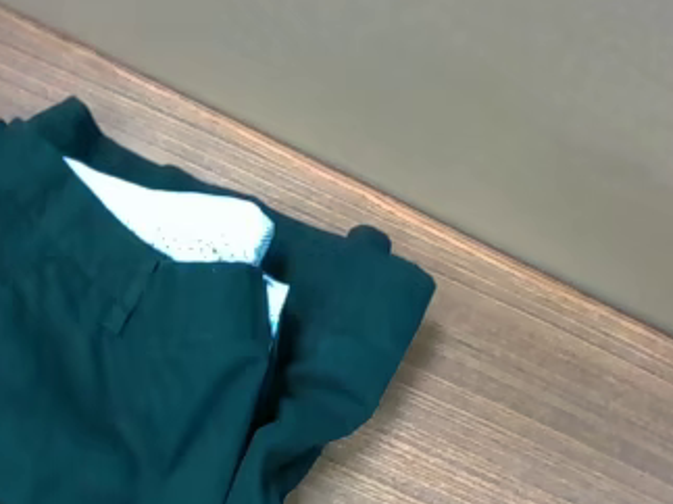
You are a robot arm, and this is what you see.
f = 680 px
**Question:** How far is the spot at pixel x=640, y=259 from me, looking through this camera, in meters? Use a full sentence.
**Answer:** The distance between the lens and the spot at pixel x=640, y=259 is 0.400 meters.

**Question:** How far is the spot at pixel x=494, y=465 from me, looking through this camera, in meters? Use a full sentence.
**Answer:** The distance between the lens and the spot at pixel x=494, y=465 is 0.379 meters.

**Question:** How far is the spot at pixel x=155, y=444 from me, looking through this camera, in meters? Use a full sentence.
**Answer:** The distance between the lens and the spot at pixel x=155, y=444 is 0.310 meters.

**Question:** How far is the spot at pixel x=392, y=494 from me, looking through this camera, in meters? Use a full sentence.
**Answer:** The distance between the lens and the spot at pixel x=392, y=494 is 0.362 meters.

